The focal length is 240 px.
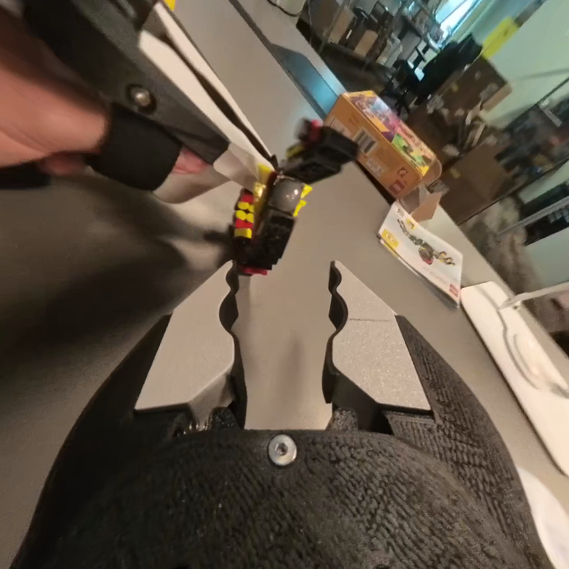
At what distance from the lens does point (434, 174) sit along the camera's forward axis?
0.422 meters

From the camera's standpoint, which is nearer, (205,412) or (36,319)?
(205,412)

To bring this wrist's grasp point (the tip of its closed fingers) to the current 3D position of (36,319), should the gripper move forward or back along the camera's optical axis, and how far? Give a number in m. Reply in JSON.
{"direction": "back", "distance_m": 0.043}

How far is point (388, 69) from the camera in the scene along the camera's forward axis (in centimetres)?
396.9

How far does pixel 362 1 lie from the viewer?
10.605ft

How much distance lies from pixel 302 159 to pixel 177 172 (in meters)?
0.064

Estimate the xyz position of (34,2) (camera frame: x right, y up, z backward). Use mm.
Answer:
(-61, 68, -58)

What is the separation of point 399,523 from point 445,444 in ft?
0.074

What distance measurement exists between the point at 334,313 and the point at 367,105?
0.372m

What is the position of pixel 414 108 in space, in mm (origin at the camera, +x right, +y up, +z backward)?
(1769, 2408, -3257)

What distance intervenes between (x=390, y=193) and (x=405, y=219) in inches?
1.75

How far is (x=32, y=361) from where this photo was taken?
10.3 cm

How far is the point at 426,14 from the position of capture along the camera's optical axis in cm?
348.6

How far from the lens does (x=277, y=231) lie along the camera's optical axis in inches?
5.05

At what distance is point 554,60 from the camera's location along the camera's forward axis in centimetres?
405.8

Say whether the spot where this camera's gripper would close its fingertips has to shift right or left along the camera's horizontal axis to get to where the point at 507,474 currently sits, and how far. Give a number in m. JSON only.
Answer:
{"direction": "right", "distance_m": 0.047}

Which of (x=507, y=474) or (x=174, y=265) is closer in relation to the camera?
(x=507, y=474)

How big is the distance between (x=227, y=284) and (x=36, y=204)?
0.118 meters

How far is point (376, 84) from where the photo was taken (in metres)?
3.740

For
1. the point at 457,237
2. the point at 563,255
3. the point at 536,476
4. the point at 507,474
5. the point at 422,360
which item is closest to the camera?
the point at 507,474

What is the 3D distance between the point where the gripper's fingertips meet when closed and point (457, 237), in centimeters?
42.1

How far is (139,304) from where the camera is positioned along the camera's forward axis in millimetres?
133

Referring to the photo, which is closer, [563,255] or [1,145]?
[1,145]

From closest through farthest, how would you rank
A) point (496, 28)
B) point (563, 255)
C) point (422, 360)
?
point (422, 360) < point (563, 255) < point (496, 28)

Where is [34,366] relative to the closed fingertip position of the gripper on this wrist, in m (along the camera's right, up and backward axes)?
(-0.108, -0.049, 0.050)

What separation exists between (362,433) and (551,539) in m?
0.283

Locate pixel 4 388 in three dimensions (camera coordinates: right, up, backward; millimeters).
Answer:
(-113, -42, -96)
